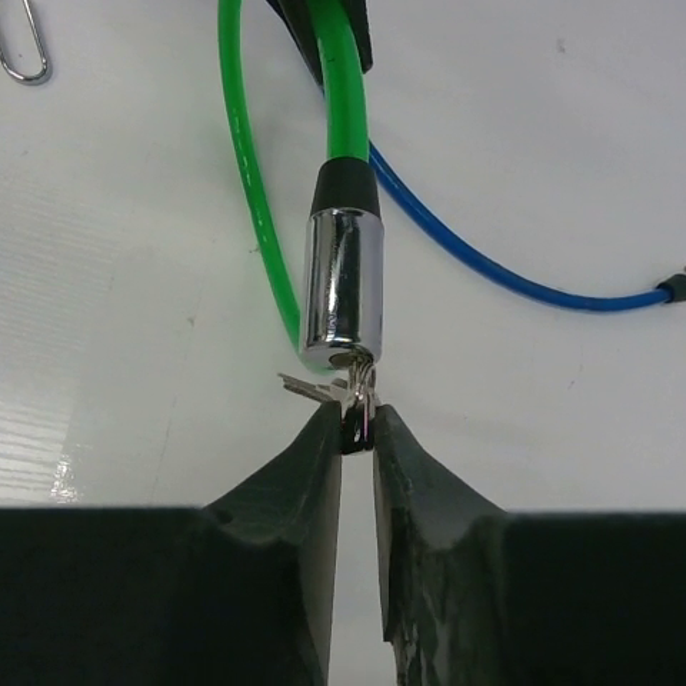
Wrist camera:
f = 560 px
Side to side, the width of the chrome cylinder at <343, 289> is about 2.0 centimeters.
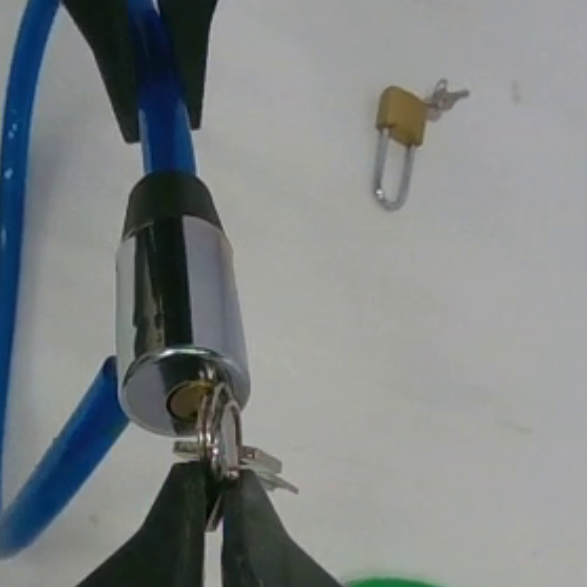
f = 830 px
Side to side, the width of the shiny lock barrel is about 2.4 centimeters.
